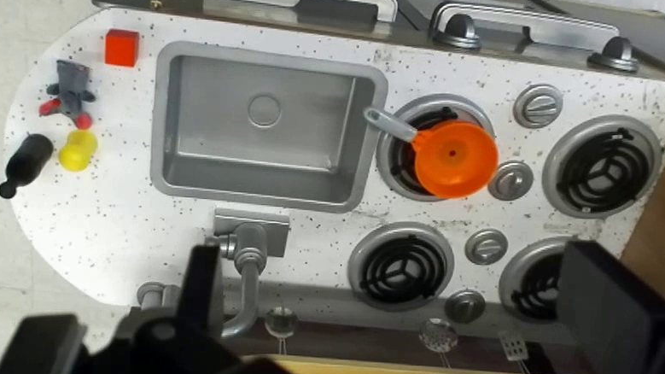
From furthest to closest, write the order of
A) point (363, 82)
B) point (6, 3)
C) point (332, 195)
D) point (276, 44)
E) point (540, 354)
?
point (6, 3), point (540, 354), point (332, 195), point (363, 82), point (276, 44)

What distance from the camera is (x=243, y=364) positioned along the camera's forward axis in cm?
9.6

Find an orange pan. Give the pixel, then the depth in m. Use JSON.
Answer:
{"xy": [454, 160], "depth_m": 0.709}

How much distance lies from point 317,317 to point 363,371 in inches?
6.86

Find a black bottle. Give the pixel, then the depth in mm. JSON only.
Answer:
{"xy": [28, 160], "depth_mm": 675}

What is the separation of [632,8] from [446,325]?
769 mm

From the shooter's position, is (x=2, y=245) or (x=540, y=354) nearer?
(x=540, y=354)

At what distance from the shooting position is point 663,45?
899 millimetres

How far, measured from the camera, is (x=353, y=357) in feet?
2.54

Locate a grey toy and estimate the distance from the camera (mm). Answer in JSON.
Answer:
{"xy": [70, 91], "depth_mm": 666}

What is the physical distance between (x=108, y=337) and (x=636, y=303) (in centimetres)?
157.7

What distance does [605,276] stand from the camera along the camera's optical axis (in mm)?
146

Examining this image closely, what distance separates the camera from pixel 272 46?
2.156 feet

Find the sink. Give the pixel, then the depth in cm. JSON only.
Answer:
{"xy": [165, 118], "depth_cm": 70.0}

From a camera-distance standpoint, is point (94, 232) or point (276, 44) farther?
point (94, 232)

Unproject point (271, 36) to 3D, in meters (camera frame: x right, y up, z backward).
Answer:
(-0.064, 0.157, -0.652)

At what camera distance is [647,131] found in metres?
0.75

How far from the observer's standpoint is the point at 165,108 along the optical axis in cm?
68.9

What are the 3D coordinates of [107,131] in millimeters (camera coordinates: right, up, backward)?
(-264, 65, -717)

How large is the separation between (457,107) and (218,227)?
1.075 feet

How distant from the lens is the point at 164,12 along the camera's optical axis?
2.075 ft

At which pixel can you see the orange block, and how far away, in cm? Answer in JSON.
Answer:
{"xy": [122, 47], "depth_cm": 63.5}
